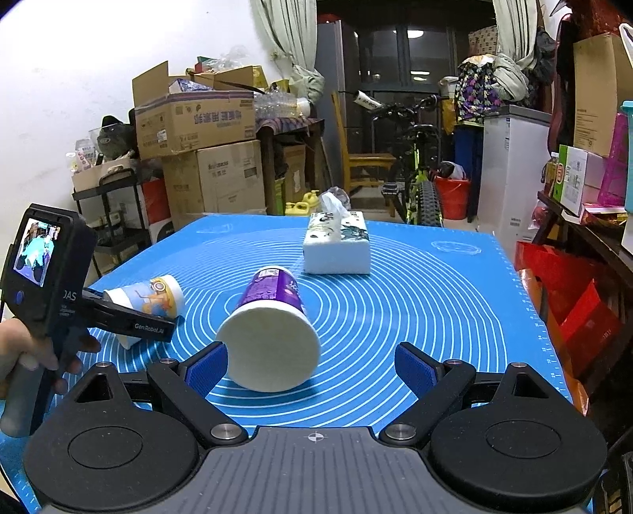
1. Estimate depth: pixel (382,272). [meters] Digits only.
0.403
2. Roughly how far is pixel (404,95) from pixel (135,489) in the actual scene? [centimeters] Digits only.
324.9
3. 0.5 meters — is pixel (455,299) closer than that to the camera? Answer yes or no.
Yes
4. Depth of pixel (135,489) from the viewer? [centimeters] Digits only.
3.4
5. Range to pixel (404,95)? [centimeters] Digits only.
249.6
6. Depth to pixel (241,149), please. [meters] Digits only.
1.153
